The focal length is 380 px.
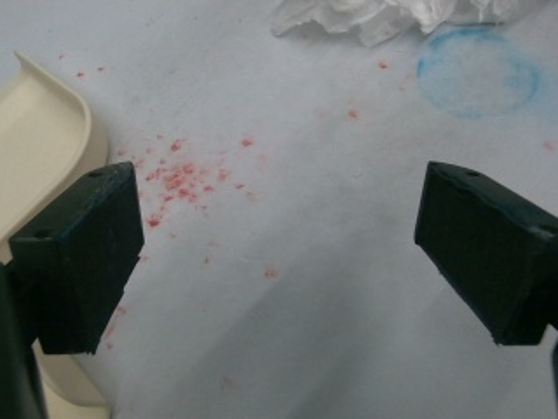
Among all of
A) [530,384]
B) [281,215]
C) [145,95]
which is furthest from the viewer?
[145,95]

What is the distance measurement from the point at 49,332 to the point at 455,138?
0.475 ft

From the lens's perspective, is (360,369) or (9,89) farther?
(9,89)

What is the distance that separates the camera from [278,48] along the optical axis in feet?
0.603

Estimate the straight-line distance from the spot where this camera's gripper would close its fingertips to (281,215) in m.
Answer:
0.036

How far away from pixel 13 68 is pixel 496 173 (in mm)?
253

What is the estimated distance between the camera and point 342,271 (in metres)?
0.131

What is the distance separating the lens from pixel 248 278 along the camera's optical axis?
0.134 meters

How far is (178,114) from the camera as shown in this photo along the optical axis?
174 mm

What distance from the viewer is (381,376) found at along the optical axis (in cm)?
11.5

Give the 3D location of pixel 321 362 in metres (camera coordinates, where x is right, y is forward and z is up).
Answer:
(0.013, 0.119, -0.048)

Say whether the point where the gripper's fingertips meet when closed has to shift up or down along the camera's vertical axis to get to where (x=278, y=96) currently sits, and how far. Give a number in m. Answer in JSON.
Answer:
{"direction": "up", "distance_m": 0.046}

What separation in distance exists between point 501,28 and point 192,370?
187 mm

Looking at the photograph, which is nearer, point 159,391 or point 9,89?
point 159,391

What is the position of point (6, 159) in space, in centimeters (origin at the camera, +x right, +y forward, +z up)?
(-13.3, 17.7, 2.4)

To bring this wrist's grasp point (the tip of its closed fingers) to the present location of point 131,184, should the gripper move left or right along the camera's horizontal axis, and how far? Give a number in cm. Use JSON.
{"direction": "left", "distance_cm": 3.9}

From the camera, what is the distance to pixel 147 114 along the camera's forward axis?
177 millimetres

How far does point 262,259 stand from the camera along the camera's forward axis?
5.38 inches

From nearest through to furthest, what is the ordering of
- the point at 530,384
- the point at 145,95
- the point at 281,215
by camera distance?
the point at 530,384 → the point at 281,215 → the point at 145,95

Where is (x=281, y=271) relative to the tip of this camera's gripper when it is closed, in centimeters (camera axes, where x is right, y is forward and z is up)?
(0.2, 2.6, -2.6)

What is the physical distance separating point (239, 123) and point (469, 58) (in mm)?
101

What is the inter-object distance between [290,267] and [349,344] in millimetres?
32

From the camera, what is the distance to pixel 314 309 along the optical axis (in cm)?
12.6

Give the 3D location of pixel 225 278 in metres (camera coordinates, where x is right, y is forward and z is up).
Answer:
(-0.019, 0.135, -0.025)

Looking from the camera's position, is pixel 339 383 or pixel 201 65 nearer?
pixel 339 383

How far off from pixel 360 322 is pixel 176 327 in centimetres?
6.2

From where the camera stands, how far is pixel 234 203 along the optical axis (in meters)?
0.148
